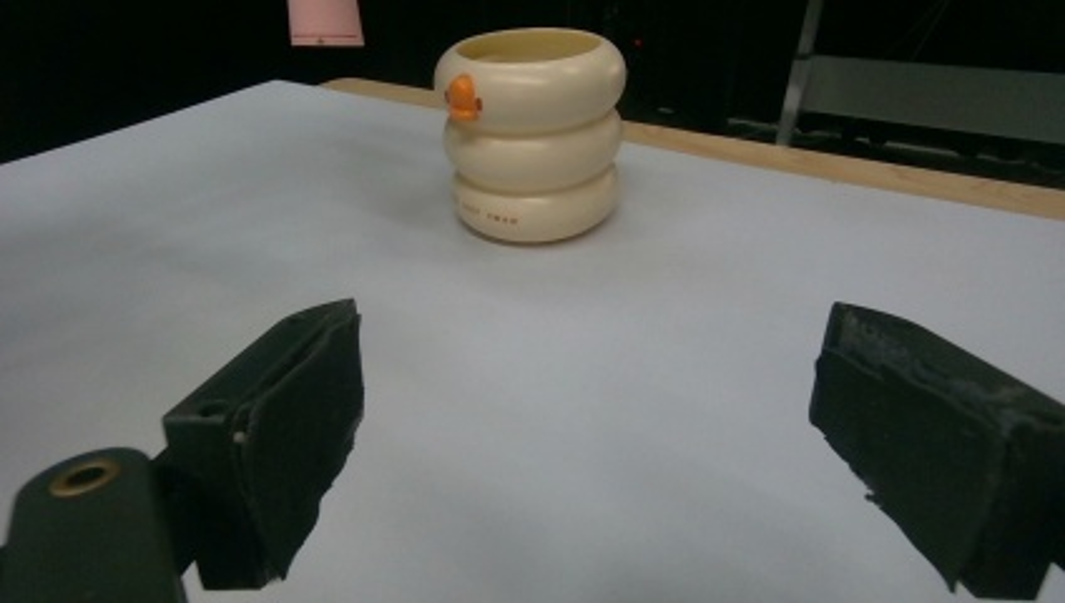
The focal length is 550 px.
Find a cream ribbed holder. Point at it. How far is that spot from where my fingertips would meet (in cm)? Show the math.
Where the fingertips would meet: at (575, 332), depth ≈ 11.2 cm
Cream ribbed holder: at (531, 81), depth ≈ 25.9 cm
Ahead = object depth - fingertip depth = 25.9 - 11.2 = 14.7 cm
Right of the fingertips ≈ -0.9 cm
Down from the fingertips ≈ -11.1 cm
Total distance = √(ahead² + right² + down²) = √(14.7² + (-0.9)² + (-11.1)²) = 18.4 cm
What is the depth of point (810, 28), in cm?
140.9
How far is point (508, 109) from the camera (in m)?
0.263
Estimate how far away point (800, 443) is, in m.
0.197
